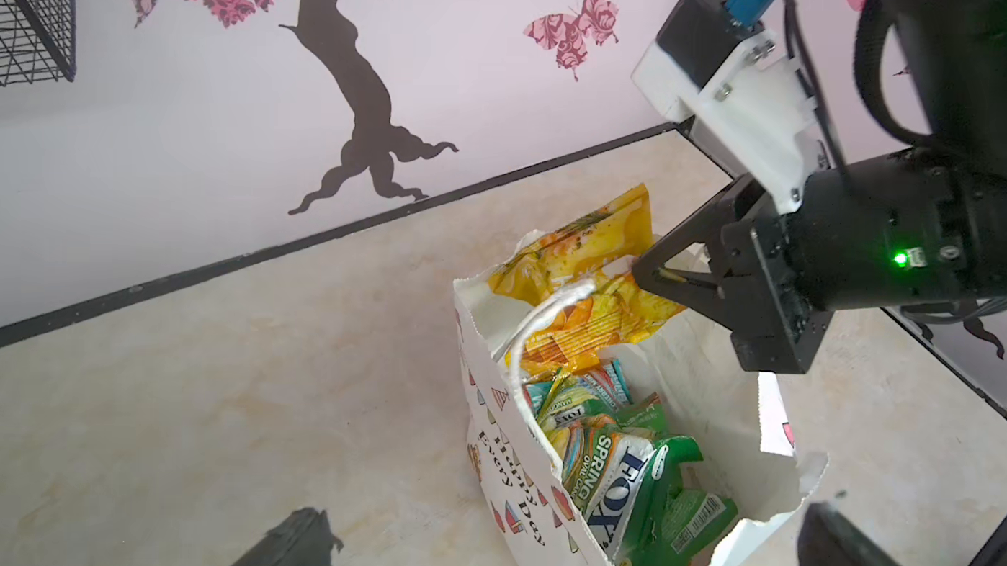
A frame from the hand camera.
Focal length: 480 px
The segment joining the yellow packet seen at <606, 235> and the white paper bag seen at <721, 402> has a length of 148 millimeters.
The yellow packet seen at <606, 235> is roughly 35 millimeters across.
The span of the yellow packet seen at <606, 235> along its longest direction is 114 millimeters.
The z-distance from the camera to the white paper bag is 357 millimeters.
